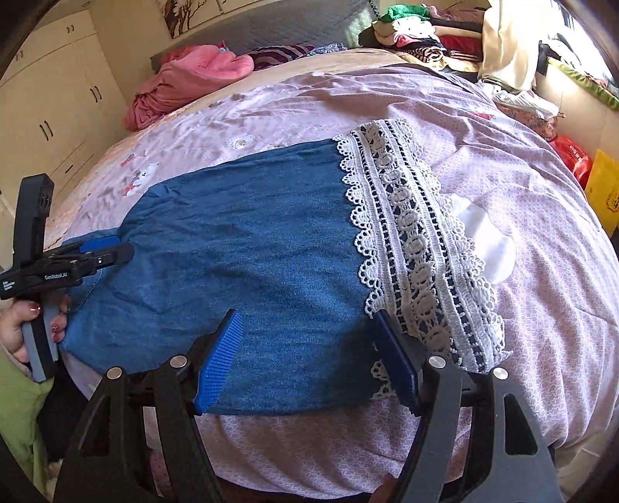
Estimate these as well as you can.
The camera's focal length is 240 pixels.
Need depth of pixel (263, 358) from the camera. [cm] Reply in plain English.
The estimated depth of pixel (263, 358) from the camera is 11.3 cm.
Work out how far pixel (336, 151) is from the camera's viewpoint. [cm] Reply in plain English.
From the viewpoint of this photo, pixel (336, 151) is 18.9 cm away.
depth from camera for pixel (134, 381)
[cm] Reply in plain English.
Measured from the camera, pixel (134, 381) is 6.0 cm away.
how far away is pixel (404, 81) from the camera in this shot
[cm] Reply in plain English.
Pixel (404, 81) lies at roughly 36.3 cm from the camera.
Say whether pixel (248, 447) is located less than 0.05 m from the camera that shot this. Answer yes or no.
no
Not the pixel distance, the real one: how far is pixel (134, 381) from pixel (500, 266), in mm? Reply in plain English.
Measured point to point, pixel (134, 381) and pixel (500, 266) are 193 mm apart.
